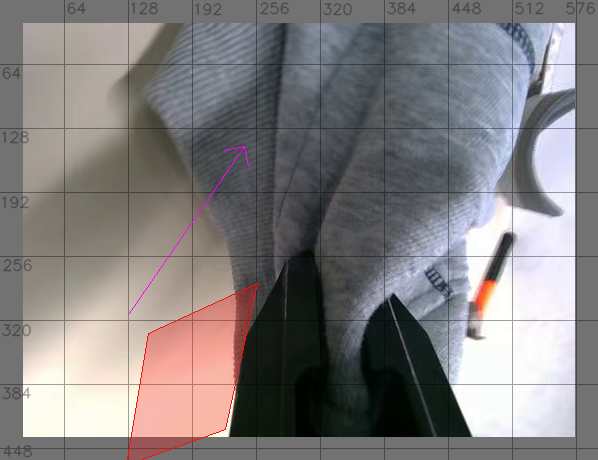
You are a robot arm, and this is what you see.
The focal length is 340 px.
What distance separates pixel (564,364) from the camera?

That's 55 cm.

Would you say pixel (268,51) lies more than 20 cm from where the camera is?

Nope

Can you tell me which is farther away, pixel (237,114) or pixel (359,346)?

That would be pixel (237,114).

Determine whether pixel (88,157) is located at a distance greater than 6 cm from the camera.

Yep

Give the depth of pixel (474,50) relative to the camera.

I'd estimate 9 cm.

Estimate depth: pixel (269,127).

Maybe 10 cm.

